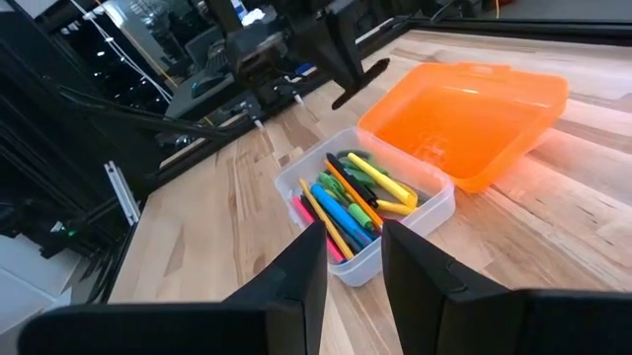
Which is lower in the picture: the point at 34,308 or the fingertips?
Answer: The point at 34,308.
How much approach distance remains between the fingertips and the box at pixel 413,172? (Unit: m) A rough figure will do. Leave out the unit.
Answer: 0.21
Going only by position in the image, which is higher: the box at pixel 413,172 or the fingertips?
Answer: The box at pixel 413,172.
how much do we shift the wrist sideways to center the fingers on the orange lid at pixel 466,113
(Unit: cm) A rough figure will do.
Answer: right: 16
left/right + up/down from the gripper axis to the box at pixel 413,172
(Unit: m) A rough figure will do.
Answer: right: 0.08, down: 0.05
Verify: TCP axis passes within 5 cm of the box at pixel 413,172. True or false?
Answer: False.
